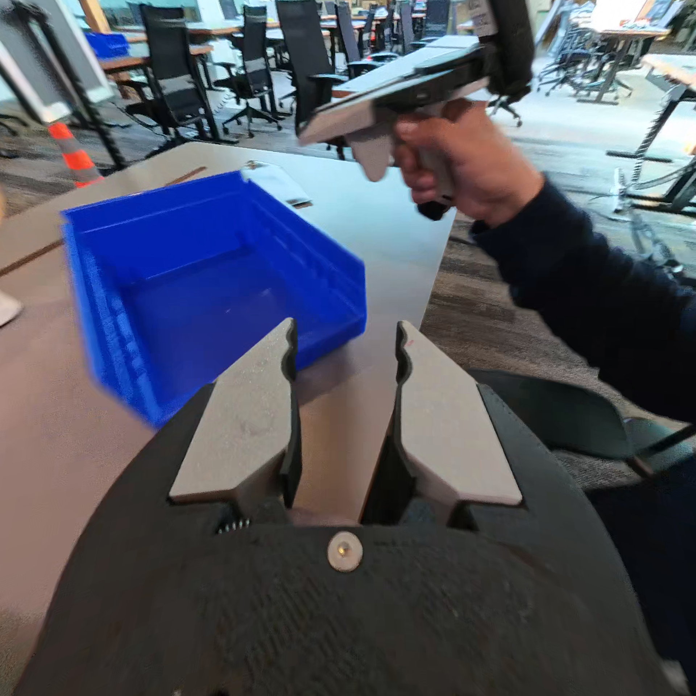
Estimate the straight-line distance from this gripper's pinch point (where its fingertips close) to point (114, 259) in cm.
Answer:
38.3

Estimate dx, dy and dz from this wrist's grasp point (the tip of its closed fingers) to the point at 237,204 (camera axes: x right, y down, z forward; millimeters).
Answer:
(-161, -196, 276)

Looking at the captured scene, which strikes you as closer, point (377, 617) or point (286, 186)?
point (377, 617)

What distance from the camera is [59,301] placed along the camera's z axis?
38.3cm

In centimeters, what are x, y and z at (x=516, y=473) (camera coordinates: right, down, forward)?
(3.8, 2.9, 6.6)

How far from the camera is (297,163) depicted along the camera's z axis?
0.708m

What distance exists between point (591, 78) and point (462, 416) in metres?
7.009

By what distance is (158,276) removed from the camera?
0.414 m

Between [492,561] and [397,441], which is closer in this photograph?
[492,561]

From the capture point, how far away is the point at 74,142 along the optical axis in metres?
1.424

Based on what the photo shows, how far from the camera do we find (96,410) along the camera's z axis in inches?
11.05

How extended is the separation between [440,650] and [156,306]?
433 millimetres

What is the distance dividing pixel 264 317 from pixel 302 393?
0.123 meters

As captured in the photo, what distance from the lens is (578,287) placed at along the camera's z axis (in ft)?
0.959

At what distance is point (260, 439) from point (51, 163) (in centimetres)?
442.6

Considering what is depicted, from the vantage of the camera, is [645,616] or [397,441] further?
[645,616]

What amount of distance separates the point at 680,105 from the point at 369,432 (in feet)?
20.664

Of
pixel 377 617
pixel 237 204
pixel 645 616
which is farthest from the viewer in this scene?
pixel 237 204

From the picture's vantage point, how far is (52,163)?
287.2cm

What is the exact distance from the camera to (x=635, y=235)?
1933 millimetres

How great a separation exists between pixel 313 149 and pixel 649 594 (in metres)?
3.488

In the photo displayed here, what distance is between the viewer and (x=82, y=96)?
0.674 meters

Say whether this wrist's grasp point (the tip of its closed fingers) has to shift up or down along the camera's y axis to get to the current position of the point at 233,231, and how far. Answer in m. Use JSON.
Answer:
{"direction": "up", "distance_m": 0.163}

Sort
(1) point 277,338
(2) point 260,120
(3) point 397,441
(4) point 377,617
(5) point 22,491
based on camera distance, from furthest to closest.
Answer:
(2) point 260,120 → (5) point 22,491 → (1) point 277,338 → (3) point 397,441 → (4) point 377,617

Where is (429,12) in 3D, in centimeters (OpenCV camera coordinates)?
(135.0, -559.0, 486.6)

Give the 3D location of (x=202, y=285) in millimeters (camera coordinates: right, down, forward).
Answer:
(-200, -87, 402)

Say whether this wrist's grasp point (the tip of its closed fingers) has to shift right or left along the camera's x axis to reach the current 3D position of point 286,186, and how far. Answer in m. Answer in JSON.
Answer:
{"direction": "left", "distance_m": 0.126}
